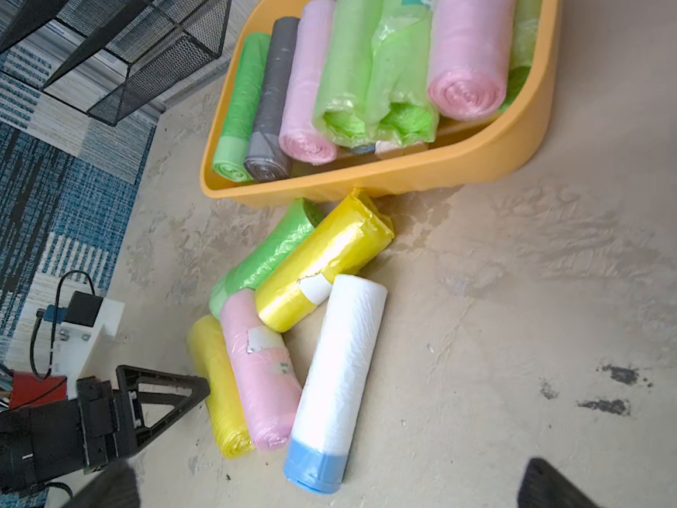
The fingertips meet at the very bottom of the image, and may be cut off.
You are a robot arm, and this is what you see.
Question: How should the TCP move, along its own three axes, to reach the storage box at pixel (469, 160)? Roughly is fine.
Answer: right by 86 millimeters / up by 32 millimeters / forward by 179 millimeters

